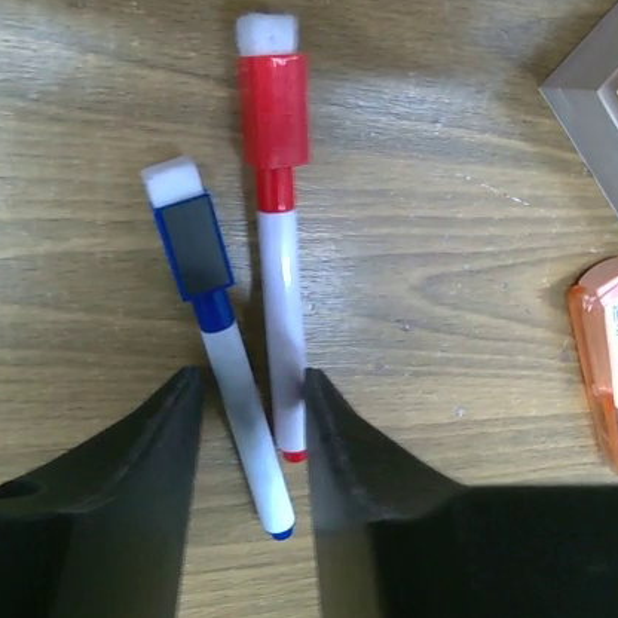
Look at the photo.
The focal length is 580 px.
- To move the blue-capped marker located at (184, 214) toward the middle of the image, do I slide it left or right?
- right
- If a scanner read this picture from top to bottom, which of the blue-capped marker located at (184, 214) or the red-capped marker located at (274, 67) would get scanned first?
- the red-capped marker
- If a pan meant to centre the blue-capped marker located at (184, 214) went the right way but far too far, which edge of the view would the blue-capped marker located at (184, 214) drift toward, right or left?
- right
